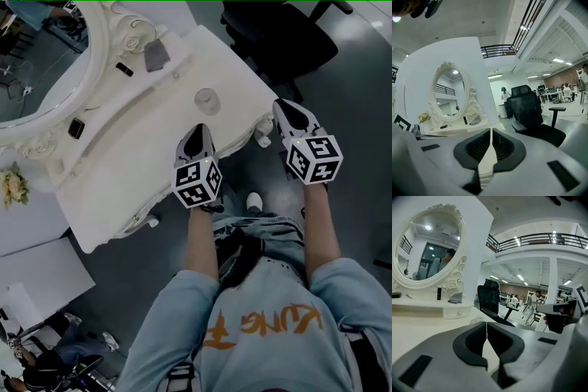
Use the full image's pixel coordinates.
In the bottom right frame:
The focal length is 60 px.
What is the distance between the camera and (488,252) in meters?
2.313

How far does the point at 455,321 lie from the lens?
0.264 meters

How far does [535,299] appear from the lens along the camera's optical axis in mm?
2093

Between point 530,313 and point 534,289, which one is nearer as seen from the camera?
point 530,313

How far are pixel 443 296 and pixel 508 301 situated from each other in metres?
4.971

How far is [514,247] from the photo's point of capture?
2174 mm

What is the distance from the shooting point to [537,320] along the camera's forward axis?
2150 millimetres

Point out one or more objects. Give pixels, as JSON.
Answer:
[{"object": "container", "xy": [476, 320]}]

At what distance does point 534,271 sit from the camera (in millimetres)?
2889

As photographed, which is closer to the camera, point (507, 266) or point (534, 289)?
point (507, 266)

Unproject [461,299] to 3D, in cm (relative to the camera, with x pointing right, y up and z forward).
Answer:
(-18.7, -3.5, 35.9)

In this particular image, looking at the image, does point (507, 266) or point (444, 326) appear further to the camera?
point (507, 266)

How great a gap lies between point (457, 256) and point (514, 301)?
14.750 feet

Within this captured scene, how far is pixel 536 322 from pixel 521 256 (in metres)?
3.396

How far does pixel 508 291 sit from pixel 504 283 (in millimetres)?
830

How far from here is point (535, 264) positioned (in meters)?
2.164

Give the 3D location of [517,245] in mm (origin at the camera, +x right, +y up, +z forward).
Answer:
(1291, 2247, 2082)

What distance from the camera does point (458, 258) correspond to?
1.052 feet
